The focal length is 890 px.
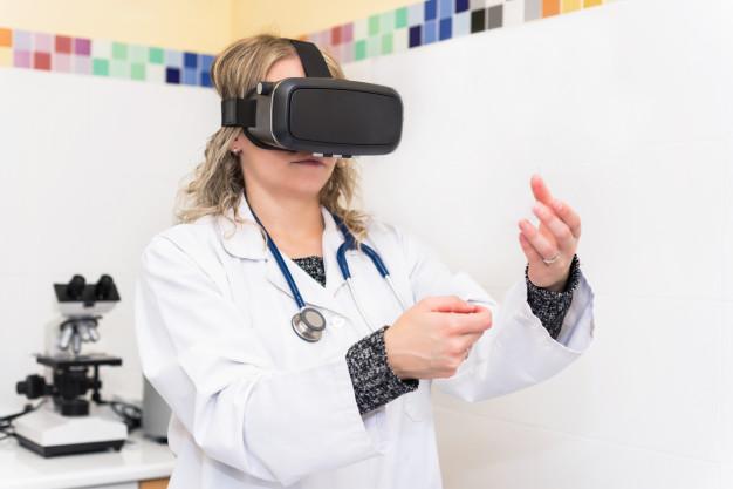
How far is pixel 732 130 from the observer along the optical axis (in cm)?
142

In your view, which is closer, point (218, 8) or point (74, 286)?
point (74, 286)

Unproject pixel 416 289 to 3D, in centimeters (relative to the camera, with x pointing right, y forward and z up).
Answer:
(9, 164, -8)

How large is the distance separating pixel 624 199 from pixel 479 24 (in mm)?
558

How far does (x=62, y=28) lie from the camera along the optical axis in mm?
2500

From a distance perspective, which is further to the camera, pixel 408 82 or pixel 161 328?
pixel 408 82

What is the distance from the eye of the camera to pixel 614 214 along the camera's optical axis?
160cm

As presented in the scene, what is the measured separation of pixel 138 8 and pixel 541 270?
1.77 meters

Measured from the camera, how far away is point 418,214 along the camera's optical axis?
81.1 inches

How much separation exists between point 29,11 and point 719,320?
196cm

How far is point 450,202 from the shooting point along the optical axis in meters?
1.97

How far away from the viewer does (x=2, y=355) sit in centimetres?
240

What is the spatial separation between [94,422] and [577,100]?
4.23ft

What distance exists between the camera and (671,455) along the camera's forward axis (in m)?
1.49

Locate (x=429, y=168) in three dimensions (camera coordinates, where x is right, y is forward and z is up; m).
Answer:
(0.14, 2.03, 0.17)

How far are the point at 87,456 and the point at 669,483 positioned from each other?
4.20ft

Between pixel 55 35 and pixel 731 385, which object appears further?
pixel 55 35

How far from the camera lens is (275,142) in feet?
4.49

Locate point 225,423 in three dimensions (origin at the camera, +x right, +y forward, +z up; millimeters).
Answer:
(-192, 1217, -244)

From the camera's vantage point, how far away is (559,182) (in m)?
1.71

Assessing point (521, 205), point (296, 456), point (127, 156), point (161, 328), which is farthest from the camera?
point (127, 156)

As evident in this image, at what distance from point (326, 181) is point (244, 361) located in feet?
1.30

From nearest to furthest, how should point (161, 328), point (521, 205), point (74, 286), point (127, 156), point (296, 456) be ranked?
point (296, 456), point (161, 328), point (521, 205), point (74, 286), point (127, 156)
